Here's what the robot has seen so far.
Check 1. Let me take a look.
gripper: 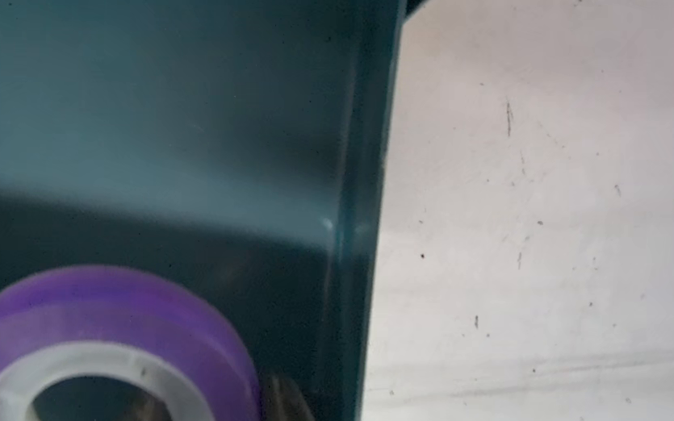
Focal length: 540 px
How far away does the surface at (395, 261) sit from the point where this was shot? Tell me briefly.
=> The surface at (395, 261) sits about 0.268 meters away.
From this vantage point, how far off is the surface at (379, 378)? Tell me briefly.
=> It's 0.272 meters away.
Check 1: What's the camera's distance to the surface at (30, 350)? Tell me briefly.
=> Around 0.088 meters.
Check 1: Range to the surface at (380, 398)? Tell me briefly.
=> 0.273 meters, roughly.
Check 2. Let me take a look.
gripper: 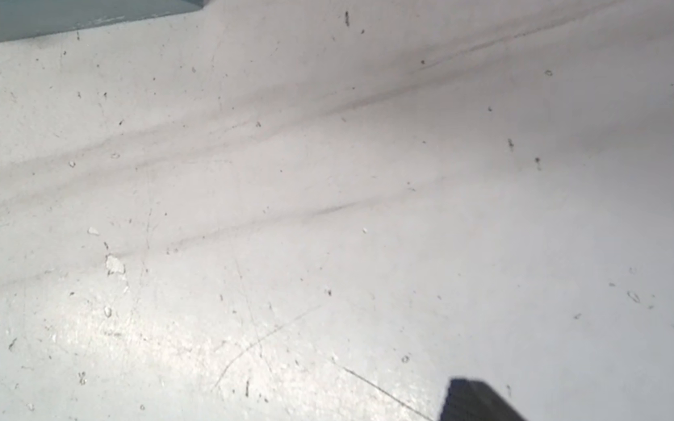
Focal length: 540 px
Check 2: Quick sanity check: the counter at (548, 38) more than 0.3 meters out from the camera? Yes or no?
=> no
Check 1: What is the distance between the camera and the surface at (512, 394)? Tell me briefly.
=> Somewhere near 0.278 meters.
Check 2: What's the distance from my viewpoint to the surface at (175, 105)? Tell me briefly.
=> Around 0.201 meters.
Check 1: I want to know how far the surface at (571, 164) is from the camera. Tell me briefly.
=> About 0.272 meters.
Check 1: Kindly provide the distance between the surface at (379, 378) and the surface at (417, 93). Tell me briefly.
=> roughly 0.122 meters
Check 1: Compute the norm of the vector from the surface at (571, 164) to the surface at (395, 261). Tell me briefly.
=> Approximately 0.088 meters.
